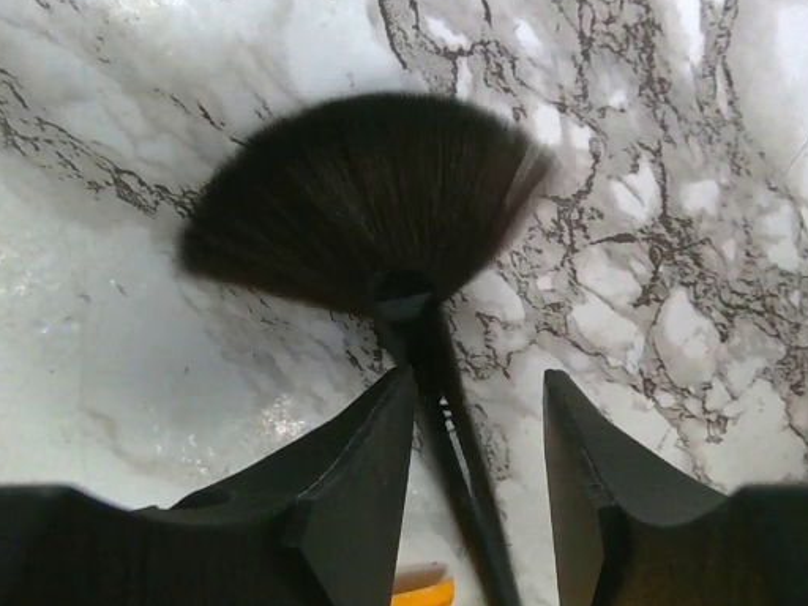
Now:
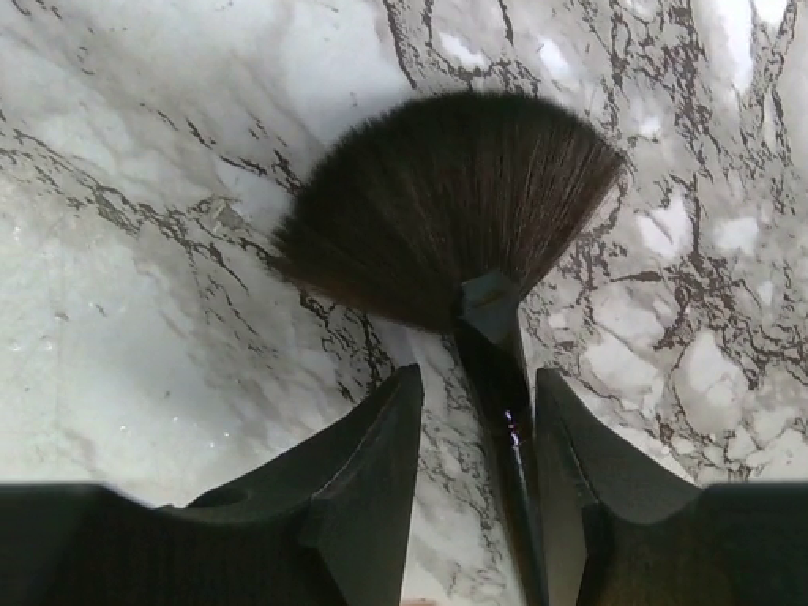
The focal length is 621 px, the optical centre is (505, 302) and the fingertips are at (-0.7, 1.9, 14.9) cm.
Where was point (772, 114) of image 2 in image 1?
[723, 83]
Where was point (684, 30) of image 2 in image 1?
[641, 9]
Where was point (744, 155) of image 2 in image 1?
[701, 122]
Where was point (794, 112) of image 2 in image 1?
[743, 81]
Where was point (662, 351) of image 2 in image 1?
[640, 308]
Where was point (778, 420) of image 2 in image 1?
[749, 370]
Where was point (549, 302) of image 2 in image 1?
[536, 265]
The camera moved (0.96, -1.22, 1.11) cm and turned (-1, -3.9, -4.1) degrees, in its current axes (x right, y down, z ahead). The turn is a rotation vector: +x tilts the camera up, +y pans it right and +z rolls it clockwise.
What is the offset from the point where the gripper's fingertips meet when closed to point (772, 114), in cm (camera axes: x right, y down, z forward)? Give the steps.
Same point in image 1: (723, 83)
Lens distortion: small
Corrected for the turn = (723, 83) rotated by (1, 3.9, 4.1) degrees = (789, 83)
Shift in y = 83 − 114 = -31 px
Pixels from centre = 83 − 302 = -219 px
Depth = (focal length × move down − pixels from centre × move ahead) / shift = (621 × (-1.22) − (-219) × 1.11) / (-31) = (-757.62 − (-243.09)) / (-31) = -514.53 / (-31) = 16.6 cm
Right of the camera = (x − centre x) × depth / focal length = (772 − 505) × 16.6 / 621 = 7.1 cm
Down from the camera = (y − centre y) × depth / focal length = (114 − 302) × 16.6 / 621 = -5.0 cm
Offset = (right, down, depth) − fingertips = (7.1, -5.0, 16.6) − (-0.7, 1.9, 14.9) = (7.8, -6.9, 1.7) cm
Between the fingers? no
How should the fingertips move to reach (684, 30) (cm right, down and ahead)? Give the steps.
Same point in image 1: (641, 9)
Lens distortion: small
Corrected for the turn = (641, 9) rotated by (1, 3.9, 4.1) degrees = (709, 2)
Shift in y = 2 − 30 = -28 px
Pixels from centre = 2 − 302 = -300 px
Depth = (focal length × move down − pixels from centre × move ahead) / shift = (621 × (-1.22) − (-300) × 1.11) / (-28) = (-757.62 − (-333)) / (-28) = -424.62 / (-28) = 15.2 cm
Right of the camera = (x − centre x) × depth / focal length = (684 − 505) × 15.2 / 621 = 4.4 cm
Down from the camera = (y − centre y) × depth / focal length = (30 − 302) × 15.2 / 621 = -6.7 cm
Offset = (right, down, depth) − fingertips = (4.4, -6.7, 15.2) − (-0.7, 1.9, 14.9) = (5.1, -8.6, 0.3) cm
Between the fingers? no
